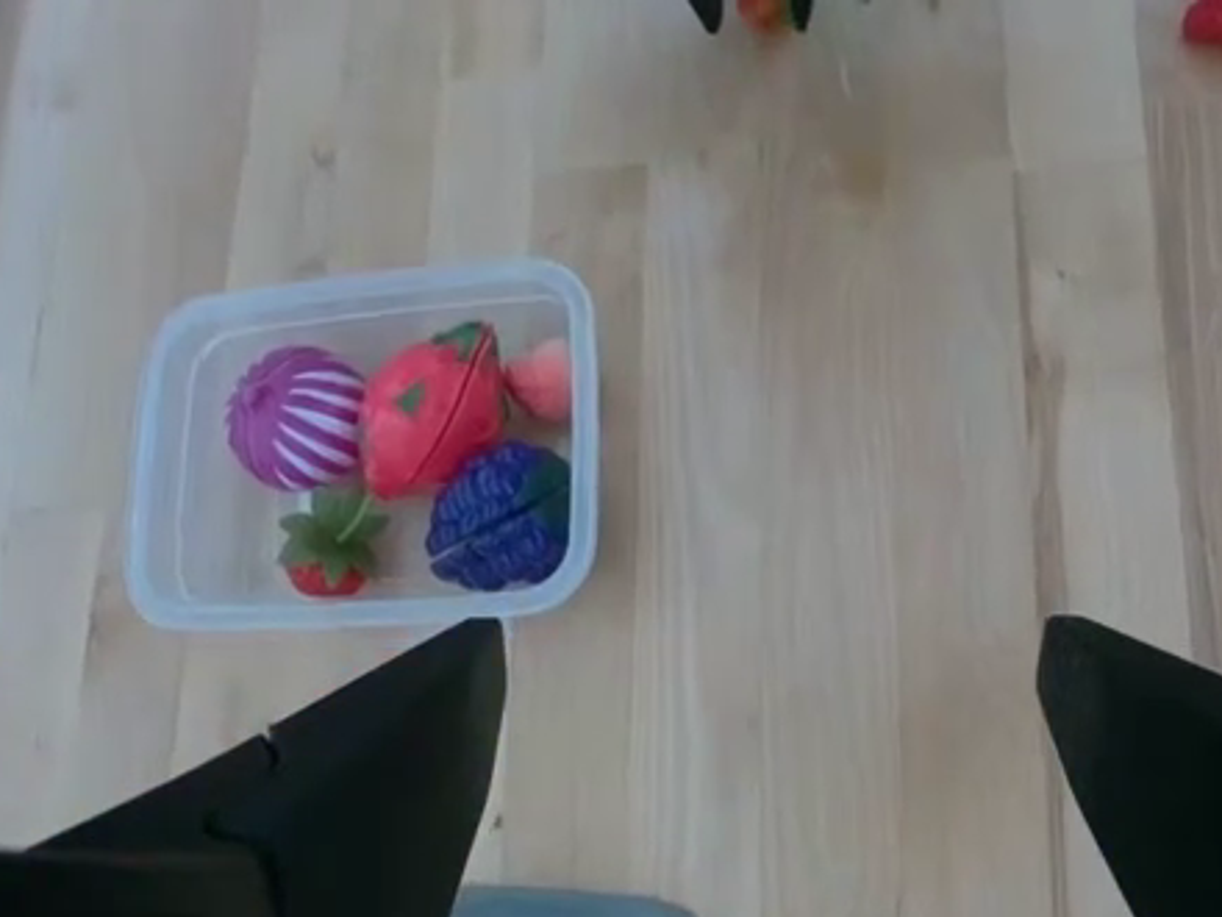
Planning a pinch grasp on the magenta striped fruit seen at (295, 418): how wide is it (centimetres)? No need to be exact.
About 5 centimetres
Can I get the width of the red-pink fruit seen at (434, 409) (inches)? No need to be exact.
About 2 inches
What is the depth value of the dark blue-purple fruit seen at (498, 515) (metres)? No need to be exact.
About 0.30 metres
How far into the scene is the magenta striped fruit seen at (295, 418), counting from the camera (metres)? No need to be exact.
About 0.33 metres
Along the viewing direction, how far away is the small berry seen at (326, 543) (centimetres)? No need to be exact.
About 32 centimetres
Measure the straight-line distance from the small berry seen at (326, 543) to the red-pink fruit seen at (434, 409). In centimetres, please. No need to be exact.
About 7 centimetres
